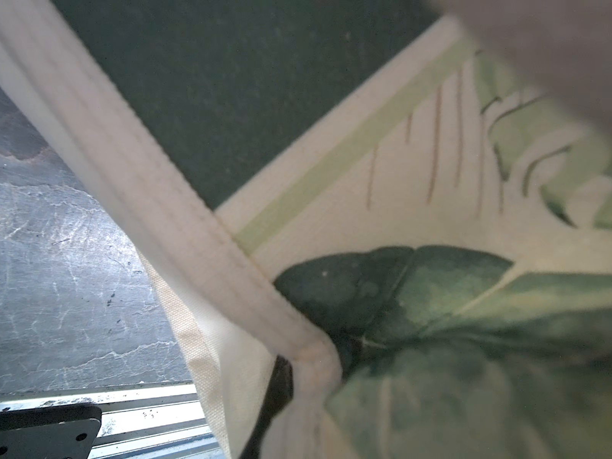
Question: What is the true 3D distance from the point at (362, 22) to the point at (82, 200)?
Answer: ~6.6 inches

Question: How far is the point at (362, 22) from me, looking through this camera?
Answer: ~2.1 inches

Question: For this image, determine the depth of the point at (19, 267).
Answer: ~5.3 inches

Question: Let me know the depth of the point at (118, 245).
Answer: ~6.3 inches

Question: How far do you reckon the point at (19, 267) is from the point at (118, 245)?
Answer: ~1.8 inches

Question: How far is the point at (82, 200) from me, looking through this camera?
Answer: ~5.6 inches

Question: Estimate how far the point at (152, 380) lies from the point at (211, 49) in the physical scene.
Answer: ~9.5 inches

Question: I'd like the distance from the camera to the point at (152, 380).
Answer: ~8.1 inches

